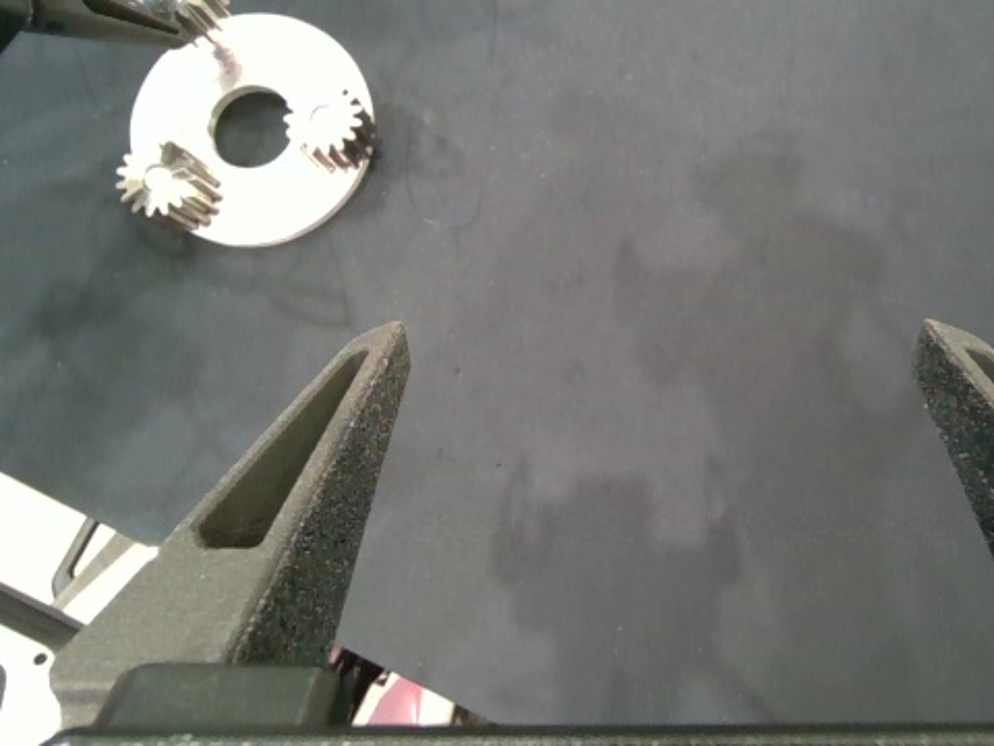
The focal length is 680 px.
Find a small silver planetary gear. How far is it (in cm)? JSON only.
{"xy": [266, 204], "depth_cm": 37.8}
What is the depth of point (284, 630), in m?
0.076
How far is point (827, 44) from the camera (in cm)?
39.3
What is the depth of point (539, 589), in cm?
35.8
